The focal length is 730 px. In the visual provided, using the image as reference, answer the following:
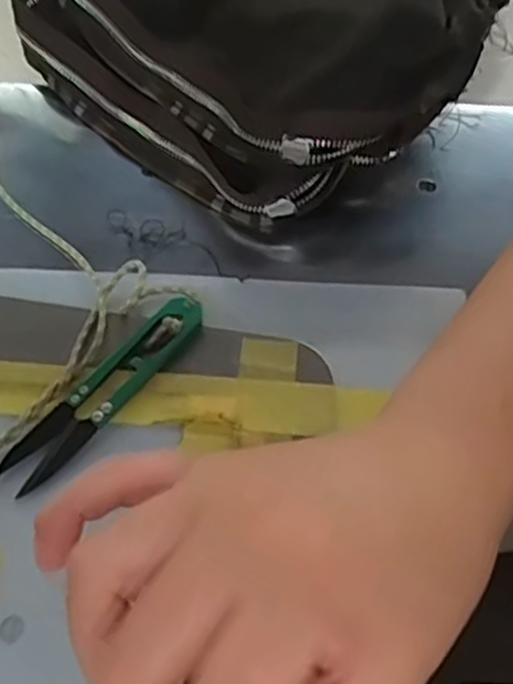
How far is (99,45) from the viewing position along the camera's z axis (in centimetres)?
41.2

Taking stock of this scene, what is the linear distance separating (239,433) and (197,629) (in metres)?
0.131

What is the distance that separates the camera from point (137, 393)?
312 millimetres

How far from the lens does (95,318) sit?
0.326m

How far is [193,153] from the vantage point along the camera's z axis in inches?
14.70

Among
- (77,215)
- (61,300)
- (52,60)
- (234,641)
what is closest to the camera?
(234,641)

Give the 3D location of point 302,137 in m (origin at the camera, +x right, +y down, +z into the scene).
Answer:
(0.022, -0.096, 0.335)

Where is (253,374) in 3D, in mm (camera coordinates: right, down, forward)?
(-1, 14, 315)

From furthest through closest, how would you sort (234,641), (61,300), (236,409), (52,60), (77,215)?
(52,60), (77,215), (61,300), (236,409), (234,641)

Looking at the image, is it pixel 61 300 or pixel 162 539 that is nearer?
pixel 162 539

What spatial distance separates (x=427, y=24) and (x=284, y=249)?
132 mm

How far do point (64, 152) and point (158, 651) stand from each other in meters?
0.300

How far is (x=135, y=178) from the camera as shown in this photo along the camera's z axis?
388mm

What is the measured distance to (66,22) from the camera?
1.366 feet

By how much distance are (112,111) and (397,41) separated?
6.46 inches

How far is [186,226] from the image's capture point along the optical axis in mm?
372

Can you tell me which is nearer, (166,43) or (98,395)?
(98,395)

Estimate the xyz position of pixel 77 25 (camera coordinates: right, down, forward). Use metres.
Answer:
(-0.105, -0.186, 0.414)

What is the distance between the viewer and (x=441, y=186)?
15.22 inches

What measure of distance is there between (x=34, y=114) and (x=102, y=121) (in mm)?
42

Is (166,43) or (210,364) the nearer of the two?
(210,364)

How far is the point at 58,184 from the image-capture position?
0.389m

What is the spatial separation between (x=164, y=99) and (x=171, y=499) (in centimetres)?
26.5
